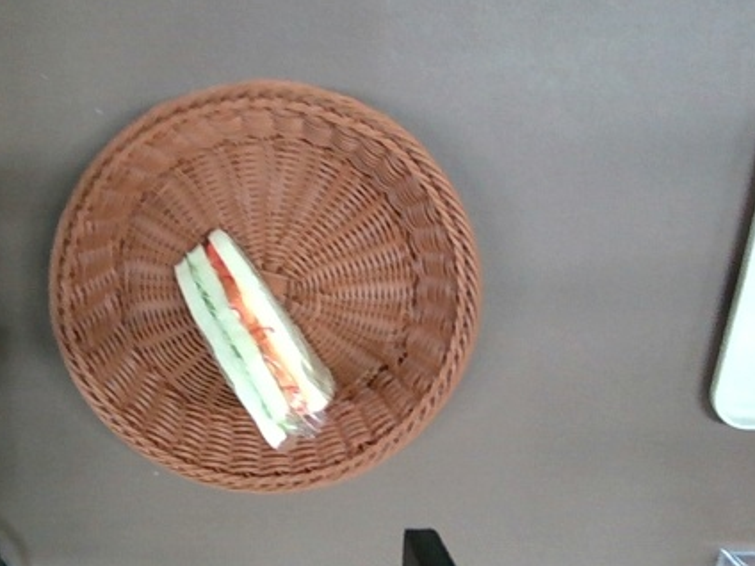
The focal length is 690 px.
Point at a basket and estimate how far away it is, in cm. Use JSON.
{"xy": [134, 207], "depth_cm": 49.5}
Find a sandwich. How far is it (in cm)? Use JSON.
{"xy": [253, 339], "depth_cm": 45.2}
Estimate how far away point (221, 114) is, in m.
0.45
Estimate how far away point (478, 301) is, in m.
0.48
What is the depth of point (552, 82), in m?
0.49
